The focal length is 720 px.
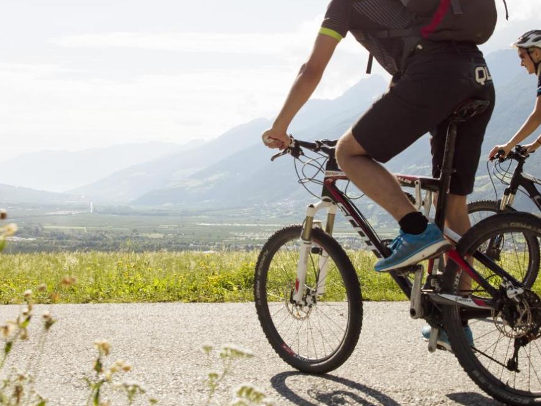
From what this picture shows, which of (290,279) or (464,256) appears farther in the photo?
(290,279)

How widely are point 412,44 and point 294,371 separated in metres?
2.09

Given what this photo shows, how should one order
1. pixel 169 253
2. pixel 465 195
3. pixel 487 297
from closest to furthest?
pixel 487 297, pixel 465 195, pixel 169 253

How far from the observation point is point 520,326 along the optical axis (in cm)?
360

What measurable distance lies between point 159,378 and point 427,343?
5.83 ft

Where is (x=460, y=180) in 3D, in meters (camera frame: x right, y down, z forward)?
(1.17, -0.14, 4.41)

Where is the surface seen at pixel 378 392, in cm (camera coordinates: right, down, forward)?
(57, 100, 383)

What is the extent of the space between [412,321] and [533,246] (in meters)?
1.08

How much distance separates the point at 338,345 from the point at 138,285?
3682 mm

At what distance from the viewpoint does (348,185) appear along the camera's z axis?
4677 millimetres

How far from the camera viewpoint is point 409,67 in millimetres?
3946

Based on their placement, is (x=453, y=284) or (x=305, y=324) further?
(x=305, y=324)

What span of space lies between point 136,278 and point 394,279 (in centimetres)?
443

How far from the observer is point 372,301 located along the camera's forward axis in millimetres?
6764

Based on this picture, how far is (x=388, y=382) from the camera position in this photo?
399cm

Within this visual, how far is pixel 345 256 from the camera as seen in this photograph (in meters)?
4.40

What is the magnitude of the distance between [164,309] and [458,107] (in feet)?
11.3

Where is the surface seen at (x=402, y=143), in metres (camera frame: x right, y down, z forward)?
(0.74, -0.33, 3.99)

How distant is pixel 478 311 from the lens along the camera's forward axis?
148 inches

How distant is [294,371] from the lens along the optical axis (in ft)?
14.7

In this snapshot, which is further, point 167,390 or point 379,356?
point 379,356

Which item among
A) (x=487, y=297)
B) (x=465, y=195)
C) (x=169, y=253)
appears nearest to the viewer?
(x=487, y=297)

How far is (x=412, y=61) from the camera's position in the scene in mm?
3944
